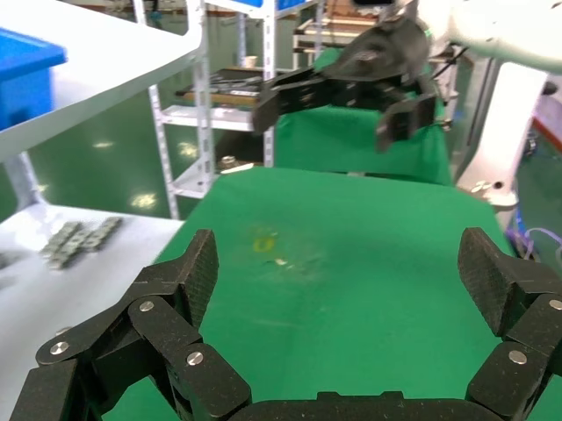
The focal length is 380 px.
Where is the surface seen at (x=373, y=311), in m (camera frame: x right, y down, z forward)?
(0.132, 0.144, 0.531)

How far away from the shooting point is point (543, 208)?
2.50 meters

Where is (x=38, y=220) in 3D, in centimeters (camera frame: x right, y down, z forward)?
(-56.0, 2.4, 92.5)

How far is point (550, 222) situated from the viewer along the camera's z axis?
7.706 feet

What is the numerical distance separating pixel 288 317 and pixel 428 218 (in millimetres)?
374

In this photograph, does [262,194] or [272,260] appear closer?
[272,260]

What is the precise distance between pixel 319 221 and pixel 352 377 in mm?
329

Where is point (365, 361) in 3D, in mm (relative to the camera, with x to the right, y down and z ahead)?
(105, 187, 463)

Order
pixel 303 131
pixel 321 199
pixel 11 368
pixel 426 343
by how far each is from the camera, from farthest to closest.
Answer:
pixel 303 131 → pixel 321 199 → pixel 11 368 → pixel 426 343

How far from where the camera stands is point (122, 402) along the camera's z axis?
1.384 feet

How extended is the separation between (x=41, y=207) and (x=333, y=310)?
80.3 centimetres

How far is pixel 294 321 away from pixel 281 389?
102 mm

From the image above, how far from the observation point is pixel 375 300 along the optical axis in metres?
0.55

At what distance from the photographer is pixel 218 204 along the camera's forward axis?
2.498 feet

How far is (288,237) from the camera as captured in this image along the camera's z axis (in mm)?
677

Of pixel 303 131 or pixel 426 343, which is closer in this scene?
pixel 426 343

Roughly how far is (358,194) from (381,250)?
0.19m

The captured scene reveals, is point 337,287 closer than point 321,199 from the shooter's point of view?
Yes

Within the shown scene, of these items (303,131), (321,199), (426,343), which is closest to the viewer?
(426,343)

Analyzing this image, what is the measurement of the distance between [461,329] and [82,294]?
2.133 feet

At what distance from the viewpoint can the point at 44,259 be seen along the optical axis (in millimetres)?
806

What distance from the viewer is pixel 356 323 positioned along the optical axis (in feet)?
1.69

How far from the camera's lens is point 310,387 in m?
0.43
